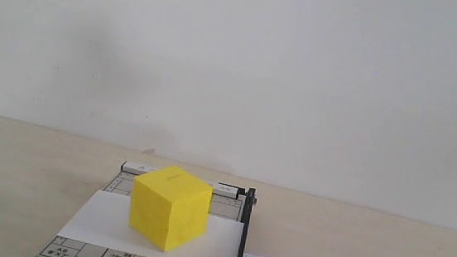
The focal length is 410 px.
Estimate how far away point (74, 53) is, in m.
0.676
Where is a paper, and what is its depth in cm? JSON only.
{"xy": [94, 220], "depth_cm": 45.0}
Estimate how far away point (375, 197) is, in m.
0.659
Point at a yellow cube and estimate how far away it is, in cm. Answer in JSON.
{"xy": [170, 206], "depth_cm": 39.4}
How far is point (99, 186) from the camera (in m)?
0.594
